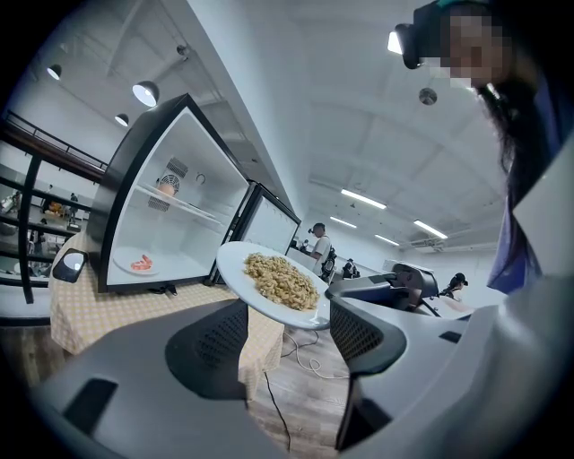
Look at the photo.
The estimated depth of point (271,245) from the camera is 717 millimeters.
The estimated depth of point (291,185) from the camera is 3286 millimeters.
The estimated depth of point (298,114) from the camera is 2060 millimeters.
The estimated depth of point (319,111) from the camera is 2203 millimeters.
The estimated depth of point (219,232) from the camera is 517 millimeters.
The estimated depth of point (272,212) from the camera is 656 millimeters.
